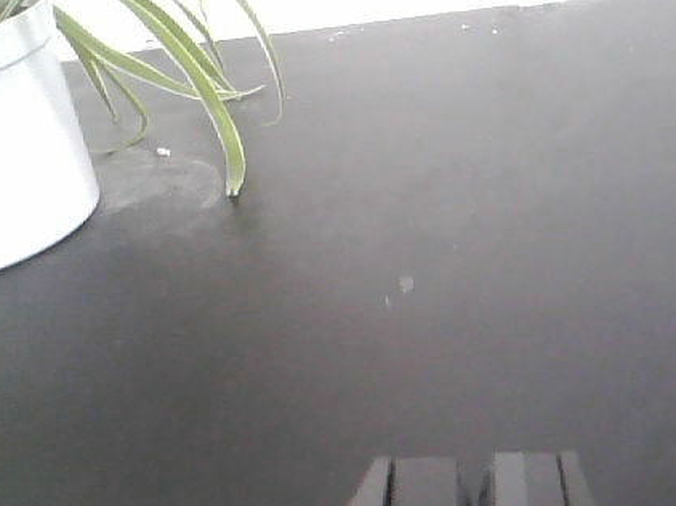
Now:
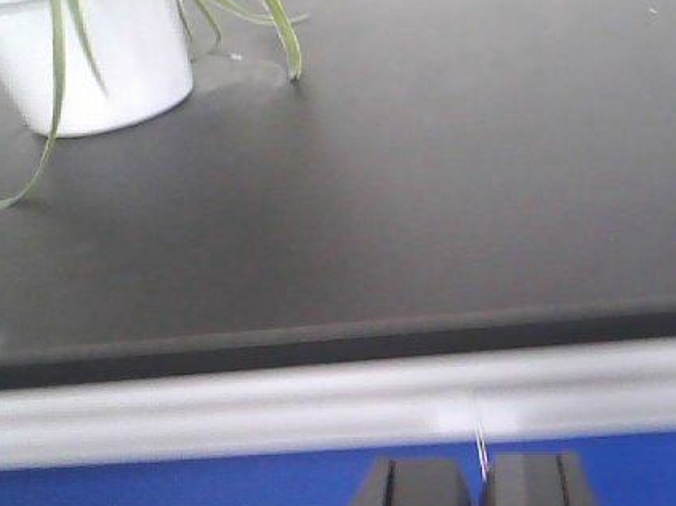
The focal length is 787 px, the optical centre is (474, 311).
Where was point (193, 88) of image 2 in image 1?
[97, 207]
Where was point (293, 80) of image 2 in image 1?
[231, 198]
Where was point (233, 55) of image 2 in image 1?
[159, 148]
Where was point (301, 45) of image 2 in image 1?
[246, 140]
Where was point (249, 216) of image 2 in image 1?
[130, 482]
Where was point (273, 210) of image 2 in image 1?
[169, 467]
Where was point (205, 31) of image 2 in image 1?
[127, 111]
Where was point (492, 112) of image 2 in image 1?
[500, 271]
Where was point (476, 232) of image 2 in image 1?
out of view
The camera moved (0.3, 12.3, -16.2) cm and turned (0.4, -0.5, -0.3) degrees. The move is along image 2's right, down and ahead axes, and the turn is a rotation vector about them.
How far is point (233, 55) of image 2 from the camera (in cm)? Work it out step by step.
Match in image 1: (159, 148)
Lens distortion: small
Without the rotation = (159, 148) rotated by (-0.4, 0.5, 0.3) degrees = (168, 153)
Parallax in y = 153 - 55 = 98 px
Pixels from centre = 153 - 311 = -158 px
Depth = (focal length × move down - pixels from centre × move ahead) / parallax = (787 × 12.3 - (-158) × (-16.2)) / 98 = (9680.1 - 2559.6) / 98 = 7120.5 / 98 = 72.7 cm
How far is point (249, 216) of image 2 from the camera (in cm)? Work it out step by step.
Match in image 1: (130, 482)
Lens distortion: small
Without the rotation = (130, 482) rotated by (-0.4, 0.5, 0.3) degrees = (137, 485)
Parallax in y = 485 - 216 = 269 px
Pixels from centre = 485 - 311 = 174 px
Depth = (focal length × move down - pixels from centre × move ahead) / parallax = (787 × 12.3 - 174 × (-16.2)) / 269 = (9680.1 - (-2818.8)) / 269 = 12498.9 / 269 = 46.5 cm
